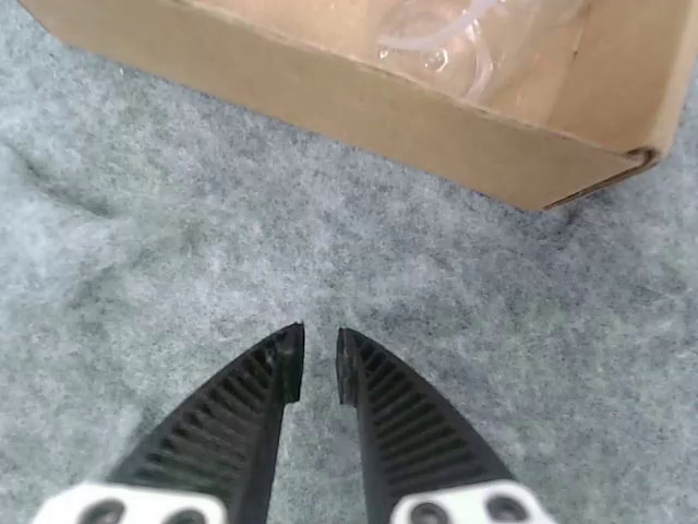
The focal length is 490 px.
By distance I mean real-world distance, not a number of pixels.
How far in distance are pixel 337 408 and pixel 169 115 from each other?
0.097 meters

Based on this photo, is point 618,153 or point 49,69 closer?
point 618,153

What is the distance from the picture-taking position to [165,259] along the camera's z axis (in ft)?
0.454

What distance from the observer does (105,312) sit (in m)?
0.136

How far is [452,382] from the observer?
0.141 metres

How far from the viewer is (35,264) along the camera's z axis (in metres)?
0.135

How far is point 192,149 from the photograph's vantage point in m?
0.142

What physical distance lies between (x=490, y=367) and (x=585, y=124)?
70 millimetres

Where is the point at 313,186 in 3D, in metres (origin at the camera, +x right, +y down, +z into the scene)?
(-0.013, -0.022, 0.144)

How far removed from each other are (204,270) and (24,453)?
0.067m

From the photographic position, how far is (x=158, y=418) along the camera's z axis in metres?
0.133

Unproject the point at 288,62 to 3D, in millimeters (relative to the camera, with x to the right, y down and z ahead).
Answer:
(-15, -43, 106)

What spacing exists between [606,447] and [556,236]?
63 millimetres

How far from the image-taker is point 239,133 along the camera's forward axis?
0.471ft

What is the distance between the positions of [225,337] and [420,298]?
5.6cm

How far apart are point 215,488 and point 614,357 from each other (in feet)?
0.393

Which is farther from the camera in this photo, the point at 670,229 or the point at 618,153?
the point at 670,229

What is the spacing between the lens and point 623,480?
0.143m

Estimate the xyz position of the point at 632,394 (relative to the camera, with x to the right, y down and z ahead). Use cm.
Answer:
(8.0, 3.9, 14.5)

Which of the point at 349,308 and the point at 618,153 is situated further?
the point at 349,308

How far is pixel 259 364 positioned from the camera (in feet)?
0.353
